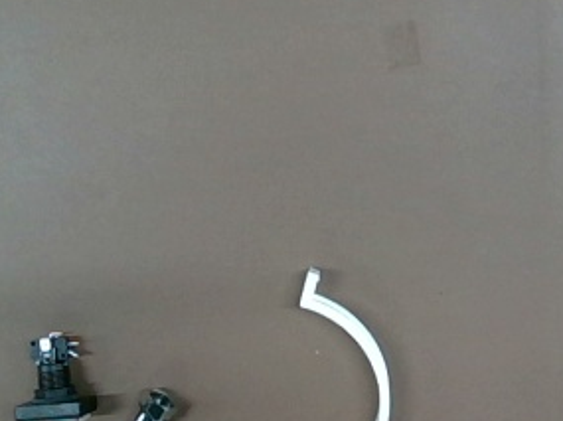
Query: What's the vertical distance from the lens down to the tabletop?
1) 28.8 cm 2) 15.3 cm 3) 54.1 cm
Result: 3) 54.1 cm
